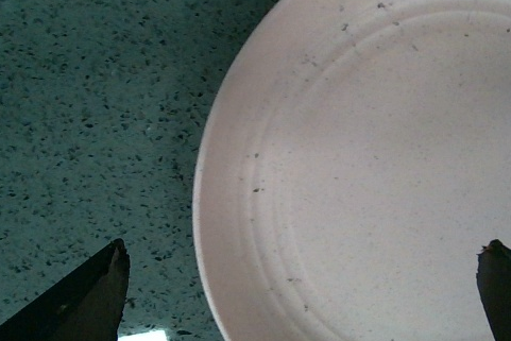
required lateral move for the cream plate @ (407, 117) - right
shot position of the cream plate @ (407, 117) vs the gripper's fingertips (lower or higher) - higher
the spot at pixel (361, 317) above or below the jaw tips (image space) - below
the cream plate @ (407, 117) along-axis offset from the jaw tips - 89 millimeters
